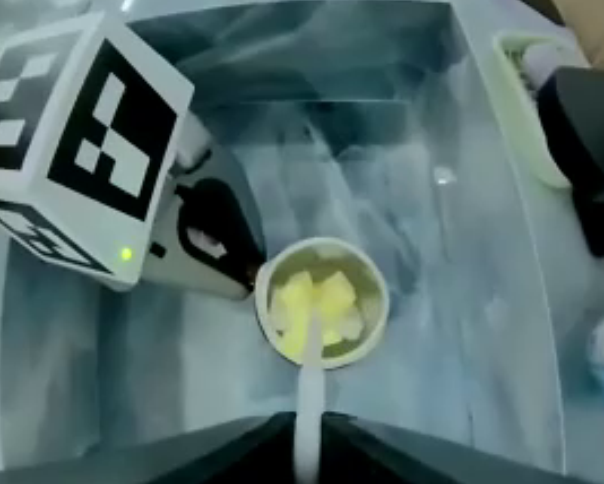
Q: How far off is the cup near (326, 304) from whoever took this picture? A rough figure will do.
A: 213 mm
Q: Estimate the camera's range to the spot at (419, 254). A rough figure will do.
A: 320 mm
